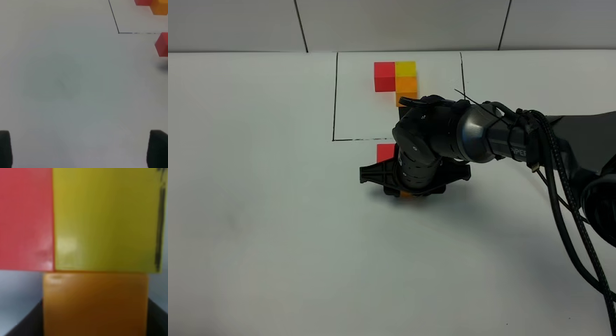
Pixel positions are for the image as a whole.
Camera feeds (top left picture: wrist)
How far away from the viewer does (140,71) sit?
370 mm

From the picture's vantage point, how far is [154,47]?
1.352ft

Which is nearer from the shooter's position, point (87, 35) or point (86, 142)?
point (86, 142)

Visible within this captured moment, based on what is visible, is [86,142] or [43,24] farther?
[43,24]

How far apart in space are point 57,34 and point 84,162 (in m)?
0.278

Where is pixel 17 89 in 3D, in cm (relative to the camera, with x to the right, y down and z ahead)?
(-12.4, 1.0, 31.7)

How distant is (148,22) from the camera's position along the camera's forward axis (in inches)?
18.05

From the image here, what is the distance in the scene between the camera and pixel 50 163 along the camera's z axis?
0.261m

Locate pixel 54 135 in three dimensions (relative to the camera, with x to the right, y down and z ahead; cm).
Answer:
(-4.9, 8.3, 28.2)

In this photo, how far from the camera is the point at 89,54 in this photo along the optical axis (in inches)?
15.04

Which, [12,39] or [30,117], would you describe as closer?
[30,117]

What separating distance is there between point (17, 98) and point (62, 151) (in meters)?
0.122

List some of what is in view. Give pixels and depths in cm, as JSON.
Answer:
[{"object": "template", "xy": [137, 24], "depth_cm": 45.1}, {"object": "red block", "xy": [165, 43], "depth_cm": 37.1}]

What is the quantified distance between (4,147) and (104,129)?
0.226 metres

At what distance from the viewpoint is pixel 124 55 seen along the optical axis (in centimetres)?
39.0

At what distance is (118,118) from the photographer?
0.310 m

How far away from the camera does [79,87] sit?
0.333 metres

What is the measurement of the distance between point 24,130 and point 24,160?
44mm
